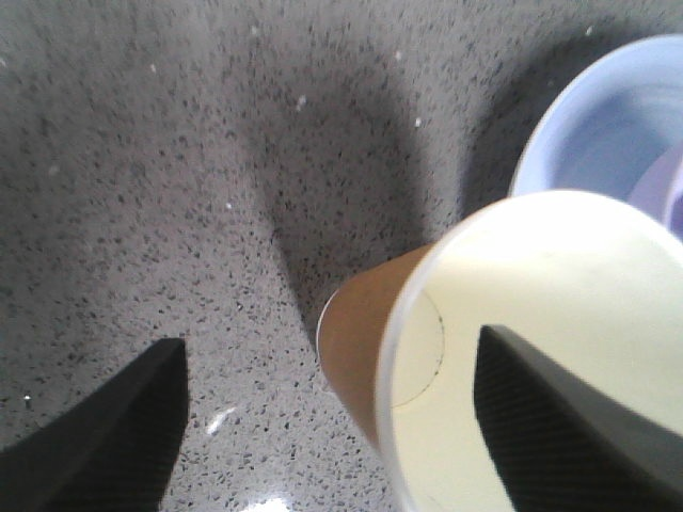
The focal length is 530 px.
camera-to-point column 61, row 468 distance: 2.7 inches
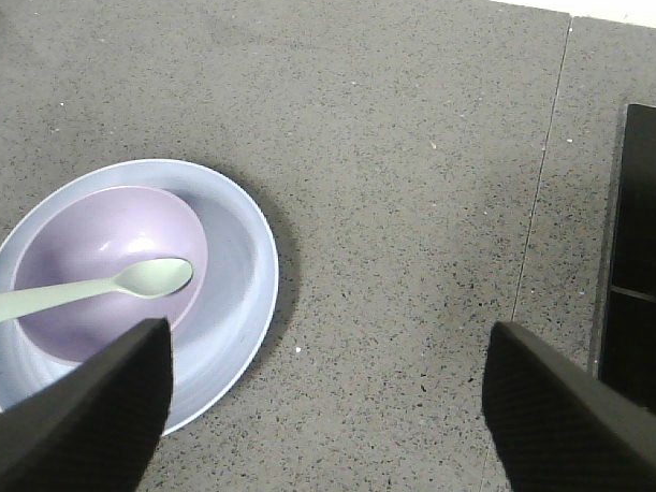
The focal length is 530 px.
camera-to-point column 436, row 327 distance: 15.3 inches
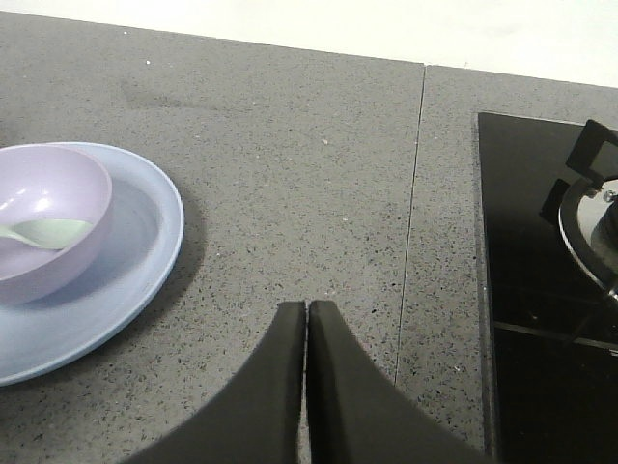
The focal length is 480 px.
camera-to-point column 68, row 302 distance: 12.8 inches
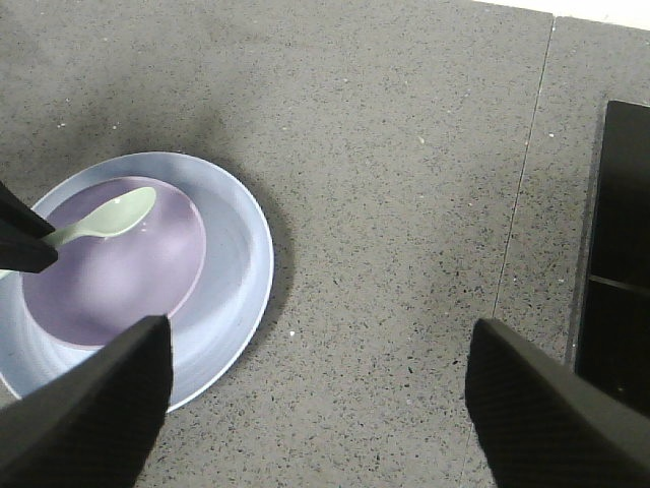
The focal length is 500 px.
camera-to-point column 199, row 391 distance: 13.6 inches
